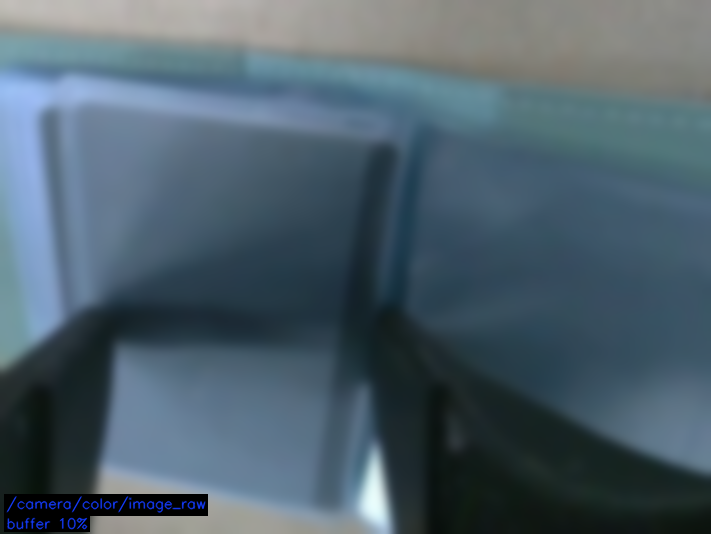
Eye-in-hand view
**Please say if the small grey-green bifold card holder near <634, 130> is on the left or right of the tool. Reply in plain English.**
Looks like right.

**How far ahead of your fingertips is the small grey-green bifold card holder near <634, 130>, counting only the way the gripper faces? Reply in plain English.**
Around 0.007 metres to go.

